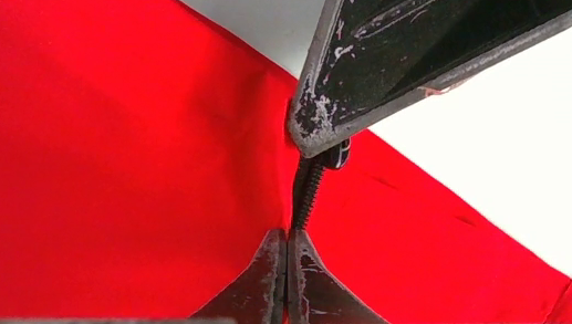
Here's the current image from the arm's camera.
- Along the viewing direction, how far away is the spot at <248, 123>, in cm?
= 20.5
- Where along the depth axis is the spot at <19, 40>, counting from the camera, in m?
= 0.188
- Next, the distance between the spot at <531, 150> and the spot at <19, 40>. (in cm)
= 23.3
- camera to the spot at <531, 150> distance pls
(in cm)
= 23.1
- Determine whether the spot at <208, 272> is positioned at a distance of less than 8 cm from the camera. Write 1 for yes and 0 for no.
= 0
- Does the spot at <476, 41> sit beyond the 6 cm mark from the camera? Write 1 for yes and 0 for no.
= 1
